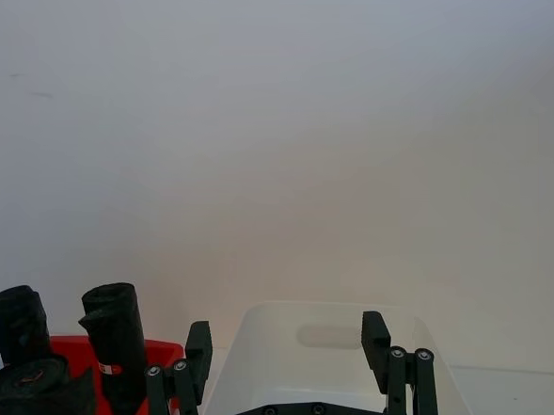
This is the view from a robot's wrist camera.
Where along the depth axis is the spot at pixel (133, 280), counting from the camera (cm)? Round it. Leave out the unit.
52
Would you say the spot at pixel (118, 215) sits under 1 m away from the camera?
yes
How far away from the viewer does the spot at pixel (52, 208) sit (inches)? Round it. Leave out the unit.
20
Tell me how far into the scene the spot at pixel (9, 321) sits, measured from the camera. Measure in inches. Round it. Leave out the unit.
13
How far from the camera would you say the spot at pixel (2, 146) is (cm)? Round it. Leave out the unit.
49
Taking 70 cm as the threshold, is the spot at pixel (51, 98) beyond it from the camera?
no
